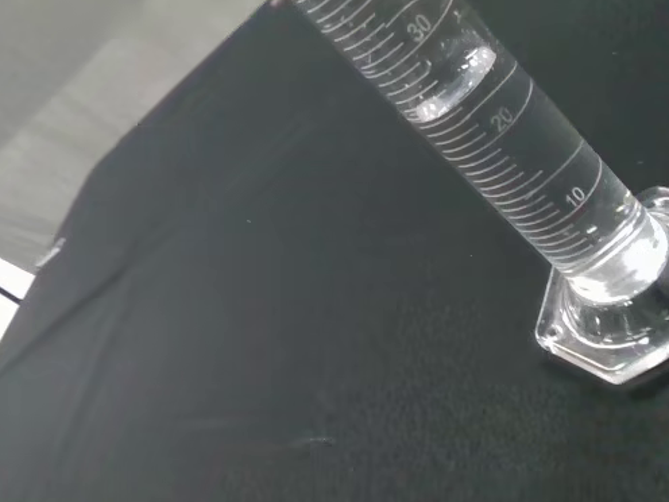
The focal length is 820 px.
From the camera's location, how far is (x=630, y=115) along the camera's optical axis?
0.915 ft

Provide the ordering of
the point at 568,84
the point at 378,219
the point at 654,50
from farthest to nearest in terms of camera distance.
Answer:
the point at 378,219 → the point at 568,84 → the point at 654,50

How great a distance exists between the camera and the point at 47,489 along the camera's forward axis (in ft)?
1.492

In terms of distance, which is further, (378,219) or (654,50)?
(378,219)

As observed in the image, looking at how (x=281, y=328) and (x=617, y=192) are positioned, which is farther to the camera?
(x=281, y=328)

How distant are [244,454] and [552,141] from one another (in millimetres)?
190

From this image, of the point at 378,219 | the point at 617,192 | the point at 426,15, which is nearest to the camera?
the point at 426,15

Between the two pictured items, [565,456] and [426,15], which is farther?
[565,456]

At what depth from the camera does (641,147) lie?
0.867ft

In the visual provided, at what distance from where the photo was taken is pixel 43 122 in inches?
74.21

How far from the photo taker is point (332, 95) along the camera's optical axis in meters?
0.505

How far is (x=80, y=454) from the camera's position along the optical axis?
45.2 centimetres

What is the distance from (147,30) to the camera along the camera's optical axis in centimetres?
179.0

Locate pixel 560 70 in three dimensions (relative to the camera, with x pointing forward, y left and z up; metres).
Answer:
(0.329, -0.088, 0.070)

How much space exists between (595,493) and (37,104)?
185.3 centimetres

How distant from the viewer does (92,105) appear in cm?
187.4

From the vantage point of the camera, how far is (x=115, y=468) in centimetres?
40.6

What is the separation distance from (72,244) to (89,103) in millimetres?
1168

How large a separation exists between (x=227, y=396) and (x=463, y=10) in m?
0.231

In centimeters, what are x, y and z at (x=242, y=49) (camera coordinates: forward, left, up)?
(75.8, 8.4, 18.4)

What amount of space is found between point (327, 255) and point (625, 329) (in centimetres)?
18.4

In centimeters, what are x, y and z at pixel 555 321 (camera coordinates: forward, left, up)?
(23.4, -6.2, -2.0)

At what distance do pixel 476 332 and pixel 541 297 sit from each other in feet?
0.080
